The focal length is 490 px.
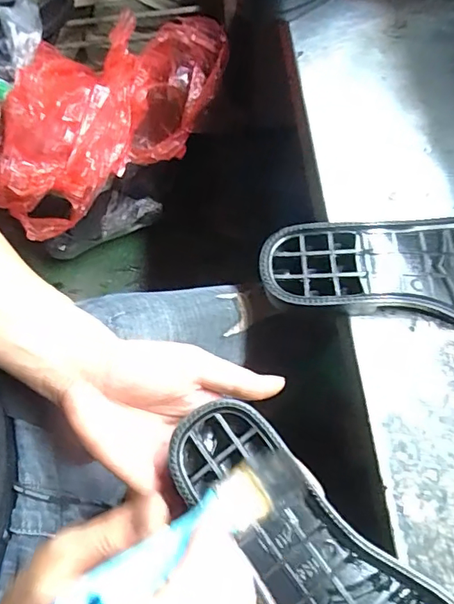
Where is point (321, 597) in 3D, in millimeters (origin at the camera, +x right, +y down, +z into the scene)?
(54, 171, 290)

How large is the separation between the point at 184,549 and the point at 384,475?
15.7 centimetres

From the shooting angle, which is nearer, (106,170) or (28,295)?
(28,295)

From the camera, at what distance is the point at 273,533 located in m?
0.30

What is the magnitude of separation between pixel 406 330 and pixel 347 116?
300 millimetres

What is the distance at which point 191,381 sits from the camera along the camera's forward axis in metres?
0.33

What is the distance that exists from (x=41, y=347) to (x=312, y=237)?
21.8cm

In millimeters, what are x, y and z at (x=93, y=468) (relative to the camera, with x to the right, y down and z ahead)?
(-122, 151, 445)

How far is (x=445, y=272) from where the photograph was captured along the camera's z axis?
1.240 feet

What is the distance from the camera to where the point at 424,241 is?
1.263 feet

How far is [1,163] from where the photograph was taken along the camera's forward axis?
761 mm

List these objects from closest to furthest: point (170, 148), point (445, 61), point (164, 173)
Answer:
1. point (445, 61)
2. point (170, 148)
3. point (164, 173)

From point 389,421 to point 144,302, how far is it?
0.30 meters

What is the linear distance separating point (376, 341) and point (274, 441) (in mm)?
113

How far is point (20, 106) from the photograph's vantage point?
0.73m

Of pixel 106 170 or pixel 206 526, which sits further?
pixel 106 170

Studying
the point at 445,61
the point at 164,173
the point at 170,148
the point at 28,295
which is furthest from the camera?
the point at 164,173

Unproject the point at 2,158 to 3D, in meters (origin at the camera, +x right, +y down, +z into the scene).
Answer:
(-0.355, -0.227, 0.761)

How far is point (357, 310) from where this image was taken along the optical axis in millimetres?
371

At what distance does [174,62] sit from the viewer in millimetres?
821

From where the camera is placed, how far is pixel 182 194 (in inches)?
44.32

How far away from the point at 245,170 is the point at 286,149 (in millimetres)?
107

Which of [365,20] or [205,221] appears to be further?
[205,221]
